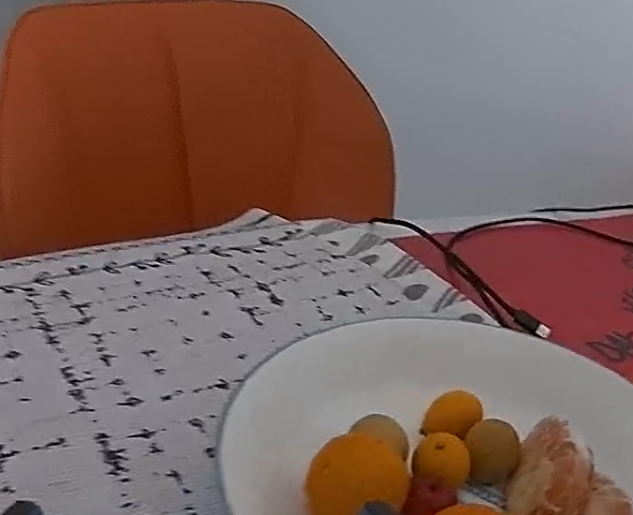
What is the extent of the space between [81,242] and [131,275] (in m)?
0.223

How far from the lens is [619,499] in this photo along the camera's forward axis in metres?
0.243

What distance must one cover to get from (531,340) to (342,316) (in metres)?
0.116

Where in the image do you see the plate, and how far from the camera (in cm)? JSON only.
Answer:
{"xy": [586, 371], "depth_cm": 30.8}

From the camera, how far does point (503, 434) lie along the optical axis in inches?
10.66

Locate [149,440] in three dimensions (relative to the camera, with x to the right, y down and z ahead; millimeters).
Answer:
(-69, 76, 276)

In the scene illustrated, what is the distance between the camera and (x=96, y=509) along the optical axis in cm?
23.5

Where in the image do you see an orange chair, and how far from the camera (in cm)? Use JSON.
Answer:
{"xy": [193, 127], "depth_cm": 74.7}

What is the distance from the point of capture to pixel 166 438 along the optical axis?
278 millimetres

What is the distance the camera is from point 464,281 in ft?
1.524

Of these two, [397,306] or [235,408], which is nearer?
[235,408]

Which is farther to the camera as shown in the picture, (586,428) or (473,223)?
(473,223)

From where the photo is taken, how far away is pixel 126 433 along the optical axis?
0.277 metres

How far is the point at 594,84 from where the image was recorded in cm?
86.4

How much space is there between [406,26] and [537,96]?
30.4cm

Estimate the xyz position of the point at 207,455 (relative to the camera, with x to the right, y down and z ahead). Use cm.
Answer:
(-4.4, 8.1, 27.6)

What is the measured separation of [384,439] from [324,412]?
0.036 m

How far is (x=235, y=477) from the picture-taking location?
216mm

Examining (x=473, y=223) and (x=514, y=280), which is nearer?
(x=514, y=280)
